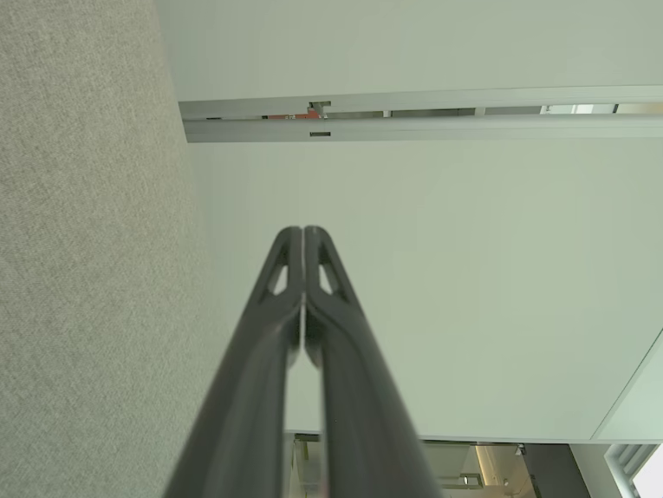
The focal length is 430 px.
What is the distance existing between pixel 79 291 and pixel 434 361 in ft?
3.223

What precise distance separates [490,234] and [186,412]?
680 millimetres

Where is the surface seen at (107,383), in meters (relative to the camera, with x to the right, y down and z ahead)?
(-0.136, 0.082, 0.249)

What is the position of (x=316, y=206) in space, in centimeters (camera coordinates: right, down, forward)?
(-2.6, -8.3, 79.9)

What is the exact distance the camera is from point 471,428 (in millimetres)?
1256

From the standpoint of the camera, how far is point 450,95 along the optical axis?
0.687 metres

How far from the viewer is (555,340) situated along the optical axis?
1035 mm

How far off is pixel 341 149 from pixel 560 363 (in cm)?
77.7

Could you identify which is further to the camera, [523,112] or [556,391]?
[556,391]

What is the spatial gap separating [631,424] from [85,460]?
1.437 metres

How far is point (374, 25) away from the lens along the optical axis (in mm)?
609

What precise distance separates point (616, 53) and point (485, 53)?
0.205 meters

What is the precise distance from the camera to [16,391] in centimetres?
17.9

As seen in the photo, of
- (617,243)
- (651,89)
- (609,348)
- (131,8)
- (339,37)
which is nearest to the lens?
(131,8)

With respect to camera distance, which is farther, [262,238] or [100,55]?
[262,238]

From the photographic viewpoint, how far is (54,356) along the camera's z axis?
20.3cm

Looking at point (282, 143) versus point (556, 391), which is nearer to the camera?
point (282, 143)

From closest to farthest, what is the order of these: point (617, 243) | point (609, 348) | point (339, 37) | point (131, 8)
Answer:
1. point (131, 8)
2. point (339, 37)
3. point (617, 243)
4. point (609, 348)

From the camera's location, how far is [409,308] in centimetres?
97.3

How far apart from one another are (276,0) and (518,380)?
3.388ft

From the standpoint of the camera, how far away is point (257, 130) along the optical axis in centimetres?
69.9

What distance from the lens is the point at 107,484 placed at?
0.826 feet

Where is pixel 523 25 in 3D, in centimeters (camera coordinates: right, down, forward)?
(29.0, -33.6, 62.9)
